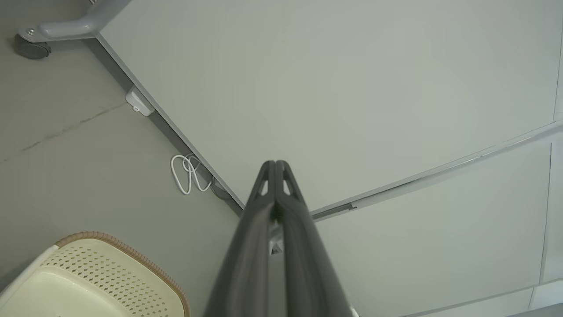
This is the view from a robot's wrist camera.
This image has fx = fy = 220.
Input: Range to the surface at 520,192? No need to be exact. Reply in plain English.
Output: About 83 cm.
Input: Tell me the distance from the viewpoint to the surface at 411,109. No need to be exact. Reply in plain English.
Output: Its depth is about 69 cm.
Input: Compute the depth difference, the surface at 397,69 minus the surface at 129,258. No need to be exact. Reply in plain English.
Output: About 25 cm.
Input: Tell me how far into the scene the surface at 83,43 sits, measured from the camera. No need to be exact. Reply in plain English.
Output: That's 63 cm.
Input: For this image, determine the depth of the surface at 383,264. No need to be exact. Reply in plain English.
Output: Estimated at 111 cm.
